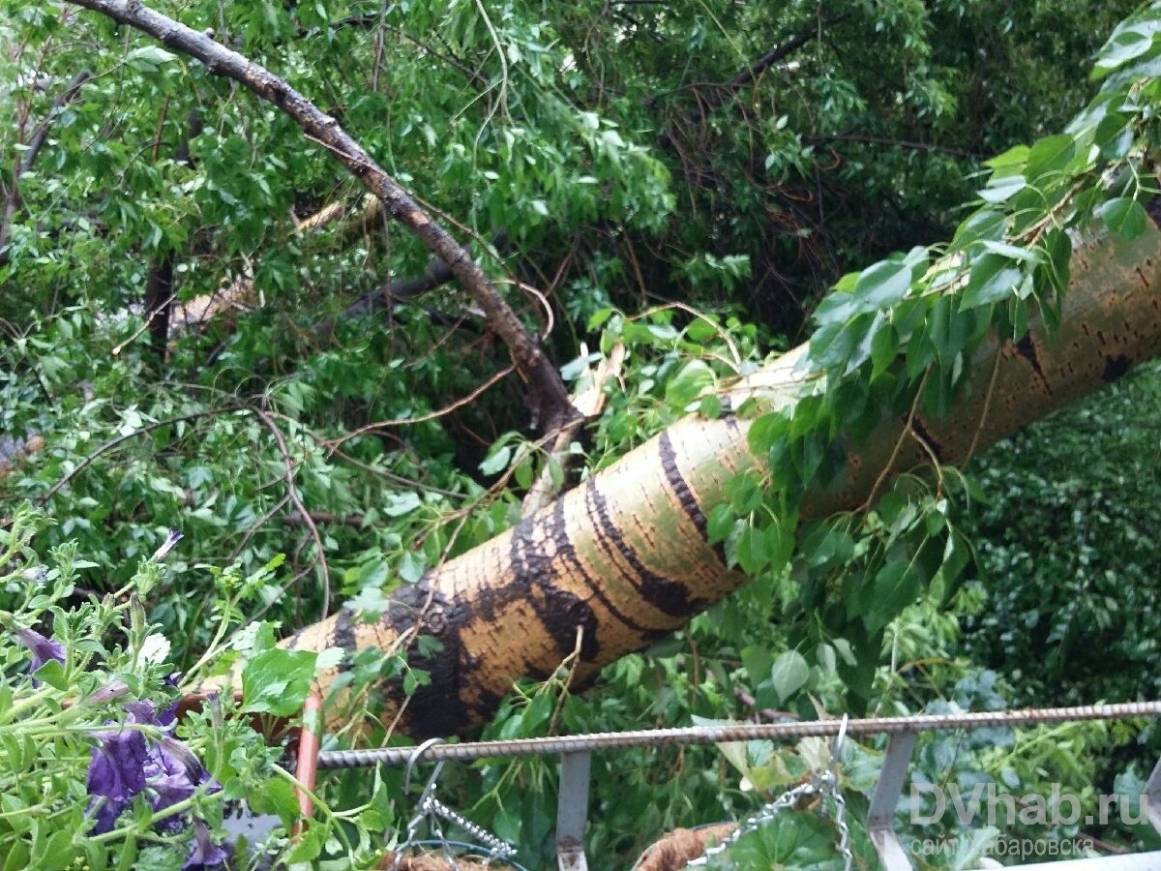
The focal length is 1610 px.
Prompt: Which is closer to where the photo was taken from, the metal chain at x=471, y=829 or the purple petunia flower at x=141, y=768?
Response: The purple petunia flower sits closer.

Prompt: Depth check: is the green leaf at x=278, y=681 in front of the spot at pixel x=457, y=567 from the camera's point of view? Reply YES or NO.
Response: YES

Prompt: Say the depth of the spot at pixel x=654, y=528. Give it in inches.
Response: Its depth is about 64.3 inches.

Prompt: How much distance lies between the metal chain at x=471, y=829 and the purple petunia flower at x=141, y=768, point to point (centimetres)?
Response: Roughly 37.4 centimetres in a straight line.

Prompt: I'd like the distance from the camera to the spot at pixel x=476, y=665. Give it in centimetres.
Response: I'd say 172.2 centimetres.

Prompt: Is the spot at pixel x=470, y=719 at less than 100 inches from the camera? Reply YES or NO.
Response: YES

